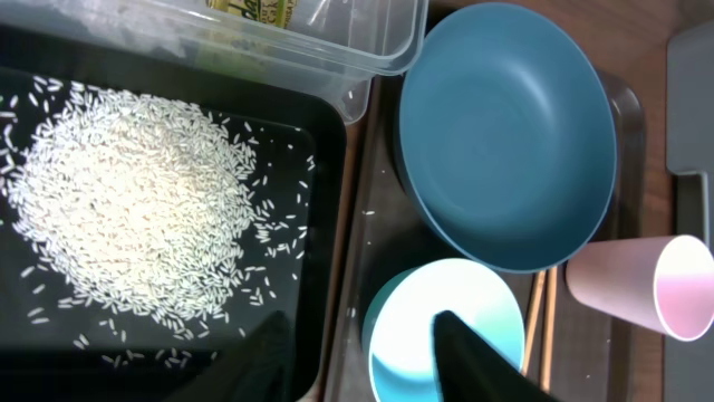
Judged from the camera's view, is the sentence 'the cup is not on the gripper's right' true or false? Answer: false
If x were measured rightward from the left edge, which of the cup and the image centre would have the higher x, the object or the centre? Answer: the object
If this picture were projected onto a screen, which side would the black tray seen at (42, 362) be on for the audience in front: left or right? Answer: left
